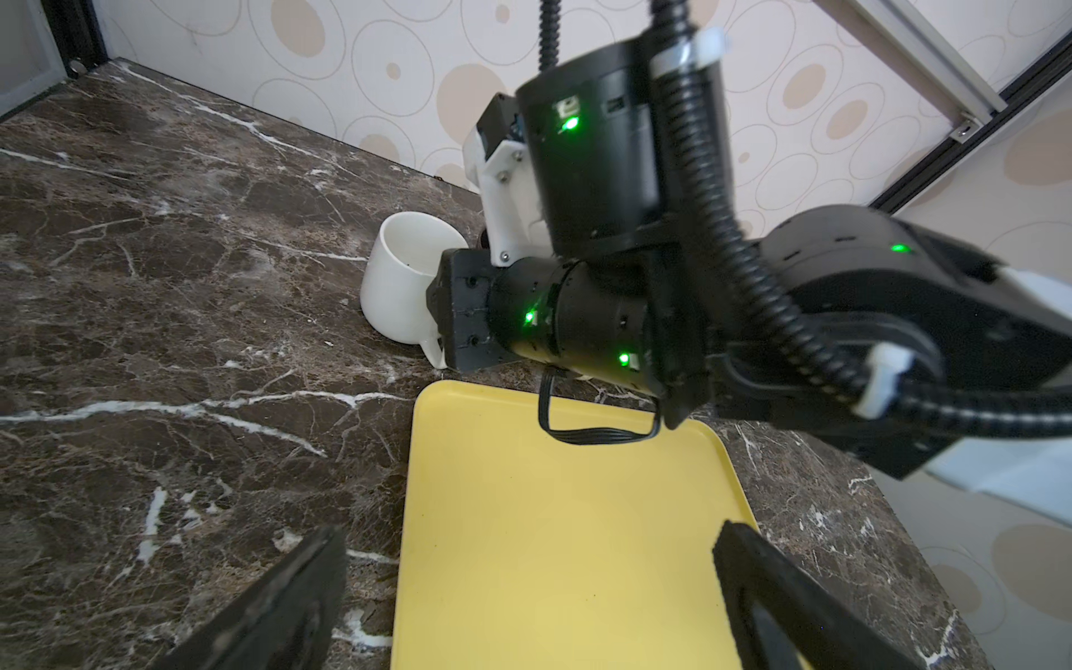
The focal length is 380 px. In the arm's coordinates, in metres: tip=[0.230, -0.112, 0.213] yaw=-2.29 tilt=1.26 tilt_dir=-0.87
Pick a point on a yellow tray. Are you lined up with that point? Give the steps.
Yellow tray: at (556, 568)
Going straight down, the gripper lands at: (381, 650)
Gap right in the picture ≈ 0.123 m
Gap up in the picture ≈ 0.052 m
Picture right, in the arm's axes = (cos(yaw), sin(yaw)) = (cos(-2.29), sin(-2.29)) = (-0.659, -0.752)
Picture up, in the arm's axes = (-sin(yaw), cos(yaw)) = (0.752, -0.659)
Move = gap right × picture right + gap up × picture up = 0.123 × (-0.659, -0.752) + 0.052 × (0.752, -0.659) = (-0.042, -0.127) m
Goal = tip + move = (0.230, -0.112) + (-0.042, -0.127) = (0.188, -0.239) m
Length of the move = √((-0.042)² + (-0.127)²) = 0.134 m
Lined up (within 0.02 m)? 0.134 ≥ 0.02, so no
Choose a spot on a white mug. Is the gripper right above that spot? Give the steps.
White mug: at (415, 238)
Going straight down, the gripper lands at: (381, 650)
Gap right in the picture ≈ -0.054 m, ignoring height (the point only appears right of the landing spot because of the viewpoint)
Gap up in the picture ≈ 0.289 m
Picture right, in the arm's axes = (cos(yaw), sin(yaw)) = (cos(-2.29), sin(-2.29)) = (-0.659, -0.752)
Picture up, in the arm's axes = (-sin(yaw), cos(yaw)) = (0.752, -0.659)
Move = gap right × picture right + gap up × picture up = -0.054 × (-0.659, -0.752) + 0.289 × (0.752, -0.659) = (0.253, -0.150) m
Goal = tip + move = (0.230, -0.112) + (0.253, -0.150) = (0.483, -0.262) m
Length of the move = √(0.253² + (-0.150)²) = 0.294 m
Lined up (within 0.02 m)? 0.294 ≥ 0.02, so no
